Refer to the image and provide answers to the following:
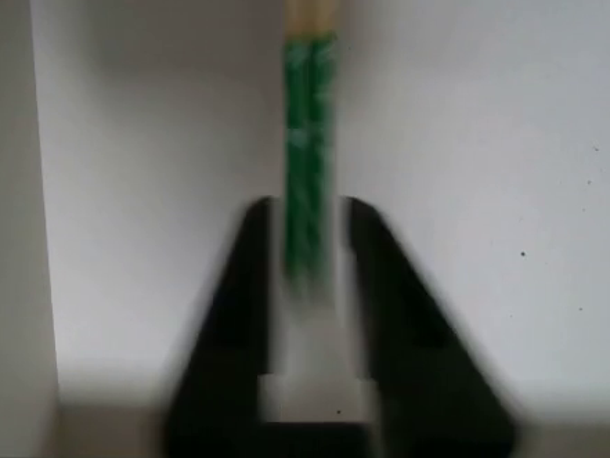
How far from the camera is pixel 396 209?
19.1cm

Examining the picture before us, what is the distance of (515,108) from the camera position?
178mm

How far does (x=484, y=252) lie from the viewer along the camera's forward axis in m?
0.204

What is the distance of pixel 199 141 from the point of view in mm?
173

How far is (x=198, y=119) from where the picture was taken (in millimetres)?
169

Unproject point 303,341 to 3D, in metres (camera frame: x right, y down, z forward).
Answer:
(-0.001, 0.053, 0.214)

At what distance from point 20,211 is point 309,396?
0.508ft

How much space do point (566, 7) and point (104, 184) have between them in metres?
0.182

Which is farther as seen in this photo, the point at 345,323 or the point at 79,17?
the point at 345,323

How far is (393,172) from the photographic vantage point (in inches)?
7.24

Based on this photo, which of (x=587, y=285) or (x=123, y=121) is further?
(x=587, y=285)

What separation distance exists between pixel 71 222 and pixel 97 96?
5.3 centimetres

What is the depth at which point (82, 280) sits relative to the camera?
0.627 ft

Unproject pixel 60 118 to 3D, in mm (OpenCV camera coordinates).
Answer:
(-92, -41, 163)

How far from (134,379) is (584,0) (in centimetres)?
24.3

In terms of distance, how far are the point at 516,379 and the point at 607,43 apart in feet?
0.521

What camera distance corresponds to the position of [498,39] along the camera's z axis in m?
0.166

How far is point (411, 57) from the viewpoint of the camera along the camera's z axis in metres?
0.165

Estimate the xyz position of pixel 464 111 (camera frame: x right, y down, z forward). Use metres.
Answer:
(0.060, -0.045, 0.176)

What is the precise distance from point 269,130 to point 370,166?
1.67 inches

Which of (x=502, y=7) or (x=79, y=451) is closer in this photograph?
(x=502, y=7)
